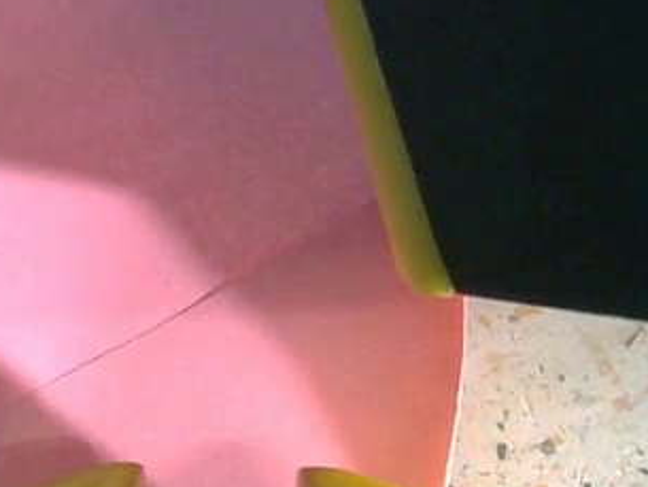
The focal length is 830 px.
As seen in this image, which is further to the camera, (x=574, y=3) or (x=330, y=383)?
(x=330, y=383)

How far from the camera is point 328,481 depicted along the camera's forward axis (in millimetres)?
85

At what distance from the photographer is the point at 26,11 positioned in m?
0.142

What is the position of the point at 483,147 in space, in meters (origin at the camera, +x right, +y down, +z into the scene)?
(0.012, -0.007, 0.064)

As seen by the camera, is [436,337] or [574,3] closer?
[574,3]

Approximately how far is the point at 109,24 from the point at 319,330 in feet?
0.217

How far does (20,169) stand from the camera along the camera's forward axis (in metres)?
0.131

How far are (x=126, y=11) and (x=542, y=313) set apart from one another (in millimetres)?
87

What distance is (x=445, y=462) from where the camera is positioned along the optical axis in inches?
4.89

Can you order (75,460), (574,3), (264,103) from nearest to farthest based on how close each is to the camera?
(574,3) < (75,460) < (264,103)

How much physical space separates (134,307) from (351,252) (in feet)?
0.113

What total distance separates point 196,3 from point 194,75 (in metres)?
0.015

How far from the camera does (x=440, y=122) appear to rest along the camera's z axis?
68 mm

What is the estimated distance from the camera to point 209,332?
0.125m

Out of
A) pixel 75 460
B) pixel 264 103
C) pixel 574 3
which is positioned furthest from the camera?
pixel 264 103

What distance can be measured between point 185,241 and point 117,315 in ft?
0.051

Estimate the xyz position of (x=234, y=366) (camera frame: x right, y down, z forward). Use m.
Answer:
(-0.013, 0.018, 0.123)

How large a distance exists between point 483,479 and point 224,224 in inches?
2.10

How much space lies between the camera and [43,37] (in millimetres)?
141

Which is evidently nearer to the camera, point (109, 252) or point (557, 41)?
point (557, 41)

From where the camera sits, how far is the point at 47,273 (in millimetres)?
126

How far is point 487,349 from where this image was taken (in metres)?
0.130

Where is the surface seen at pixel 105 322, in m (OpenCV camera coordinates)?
(-0.033, 0.012, 0.124)
